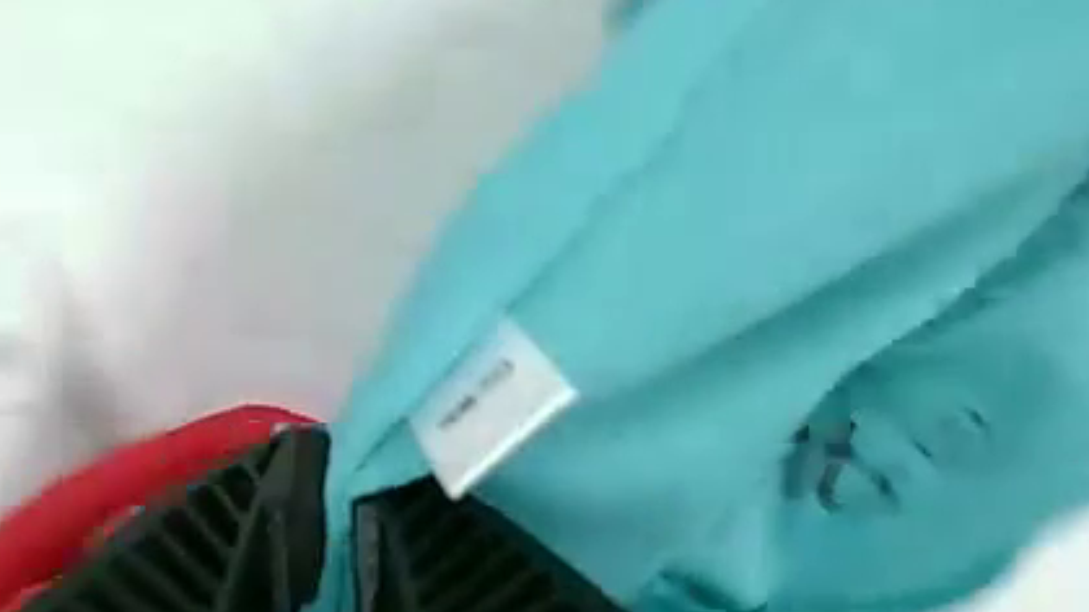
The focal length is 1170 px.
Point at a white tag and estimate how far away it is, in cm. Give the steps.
Pixel: (506, 390)
Edges: (429, 455), (545, 355)
Size in the image = sqrt((545 - 429)^2 + (455 - 355)^2) = 153 px
True size: about 1.5 cm
Distance from the camera = focal length * true size / size in the image = 1170 * 1.5 / 153 = 11.5 cm
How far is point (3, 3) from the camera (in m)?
0.23
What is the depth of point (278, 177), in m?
0.23
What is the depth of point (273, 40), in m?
0.22
